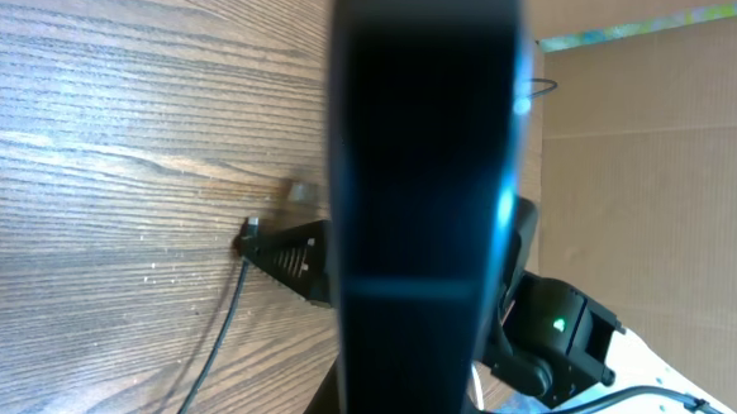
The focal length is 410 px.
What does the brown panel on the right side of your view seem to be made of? It seems to be made of cardboard.
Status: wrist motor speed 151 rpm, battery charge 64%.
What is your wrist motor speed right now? My wrist motor speed is 151 rpm.
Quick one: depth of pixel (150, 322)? Roughly 308mm.
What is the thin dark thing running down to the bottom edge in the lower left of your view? A cable
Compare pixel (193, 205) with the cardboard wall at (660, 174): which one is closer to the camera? Pixel (193, 205).
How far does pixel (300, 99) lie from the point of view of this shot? Roughly 414mm.
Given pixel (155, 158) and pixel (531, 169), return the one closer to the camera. Pixel (155, 158).
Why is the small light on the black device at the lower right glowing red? The small light on that device is green, not red.
